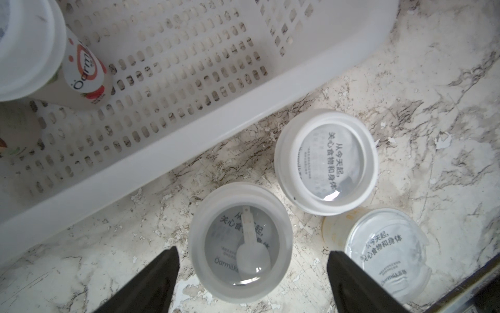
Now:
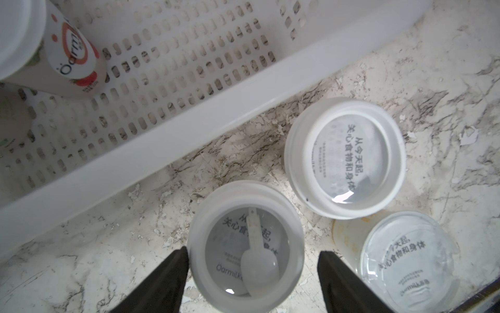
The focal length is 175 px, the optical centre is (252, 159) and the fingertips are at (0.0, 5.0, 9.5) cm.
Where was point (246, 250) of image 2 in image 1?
[241, 244]
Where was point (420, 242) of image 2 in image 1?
[397, 236]
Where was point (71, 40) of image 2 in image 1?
[84, 59]
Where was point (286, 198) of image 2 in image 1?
[277, 199]
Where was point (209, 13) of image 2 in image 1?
[207, 33]
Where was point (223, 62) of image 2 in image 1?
[219, 75]
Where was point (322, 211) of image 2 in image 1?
[308, 209]
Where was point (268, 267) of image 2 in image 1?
[260, 259]
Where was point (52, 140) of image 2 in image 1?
[60, 148]
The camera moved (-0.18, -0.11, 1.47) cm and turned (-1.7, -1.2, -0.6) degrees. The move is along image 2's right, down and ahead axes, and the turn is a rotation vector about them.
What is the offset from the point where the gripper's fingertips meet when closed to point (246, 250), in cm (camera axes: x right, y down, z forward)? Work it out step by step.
In image 1: (241, 244)
Lens distortion: small
With the camera's turn undone = (241, 244) rotated by (1.7, 1.2, 0.6) degrees = (244, 237)
Parallax in y = 237 - 250 = -13 px
Pixels from centre = 237 - 159 = 78 px
Depth = (focal length * move down - pixels from centre * move ahead) / parallax = (175 * (-0.11) - 78 * 1.47) / (-13) = (-19.25 - 114.66) / (-13) = -133.91 / (-13) = 10.3 cm
Right of the camera: about -0.4 cm
Down from the camera: about 5.0 cm
From the fingertips = (right, down, depth) - fingertips = (-0.4, 5.0, 10.3) - (0.0, 5.0, 9.5) = (-0.4, 0.0, 0.8) cm
Between the fingers? maybe
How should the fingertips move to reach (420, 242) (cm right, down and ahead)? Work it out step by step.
In image 1: (397, 236)
Lens distortion: small
With the camera's turn undone = (397, 236) rotated by (1.7, 1.2, 0.6) degrees = (401, 233)
Parallax in x = 401 - 420 = -19 px
Pixels from centre = 401 - 252 = 149 px
Depth = (focal length * move right - pixels from centre * move ahead) / parallax = (175 * (-0.18) - 149 * 1.47) / (-19) = (-31.5 - 219.03) / (-19) = -250.53 / (-19) = 13.2 cm
Right of the camera: about 12.7 cm
Down from the camera: about 5.9 cm
From the fingertips = (right, down, depth) - fingertips = (12.7, 5.9, 13.2) - (0.0, 5.0, 9.5) = (12.7, 0.9, 3.7) cm
Between the fingers? no
